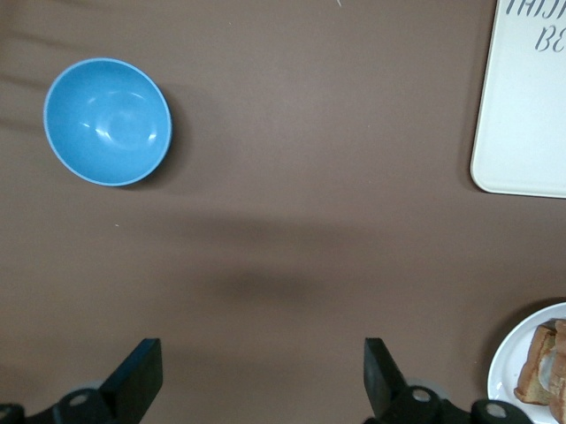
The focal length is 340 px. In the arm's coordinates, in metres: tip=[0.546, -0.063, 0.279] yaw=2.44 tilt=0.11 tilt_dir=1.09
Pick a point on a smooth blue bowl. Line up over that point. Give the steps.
Smooth blue bowl: at (107, 115)
Going straight down, the gripper lands at: (272, 220)
Gap right in the picture ≈ -0.190 m
Gap up in the picture ≈ 0.134 m
Picture right, in the arm's axes = (cos(yaw), sin(yaw)) = (cos(2.44), sin(2.44)) = (-0.764, 0.645)
Picture up, in the arm's axes = (-sin(yaw), cos(yaw)) = (-0.645, -0.764)
Move = gap right × picture right + gap up × picture up = -0.190 × (-0.764, 0.645) + 0.134 × (-0.645, -0.764) = (0.059, -0.225) m
New position = tip + move = (0.546, -0.063) + (0.059, -0.225) = (0.605, -0.288) m
Length of the move = √(0.059² + (-0.225)²) = 0.233 m
Lined up before the move (within 0.02 m)? 0.233 ≥ 0.02, so no
